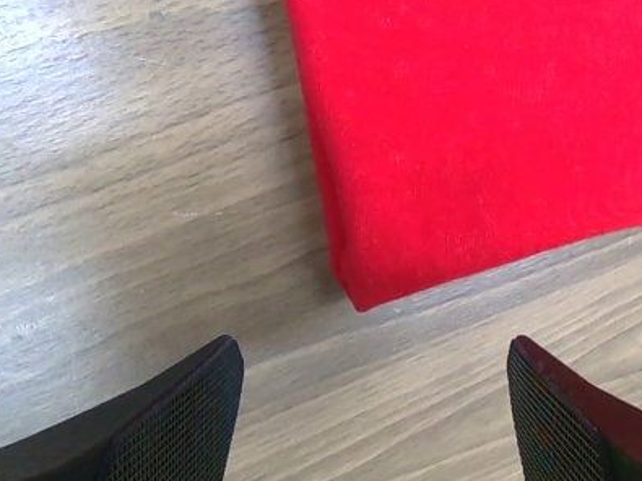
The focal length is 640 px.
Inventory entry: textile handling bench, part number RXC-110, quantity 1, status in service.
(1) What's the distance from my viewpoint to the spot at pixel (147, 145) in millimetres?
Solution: 158 millimeters
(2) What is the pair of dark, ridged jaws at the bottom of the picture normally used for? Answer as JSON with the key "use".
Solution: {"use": "gripping and picking up objects"}
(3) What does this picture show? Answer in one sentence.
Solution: A piece of red fabric, apparently folded, lies on a wood-grain surface, with two dark gripper fingers at the bottom of the view.
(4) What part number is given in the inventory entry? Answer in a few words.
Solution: RXC-110
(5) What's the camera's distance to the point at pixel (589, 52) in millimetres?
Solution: 158 millimeters
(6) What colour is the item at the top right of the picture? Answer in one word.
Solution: Red
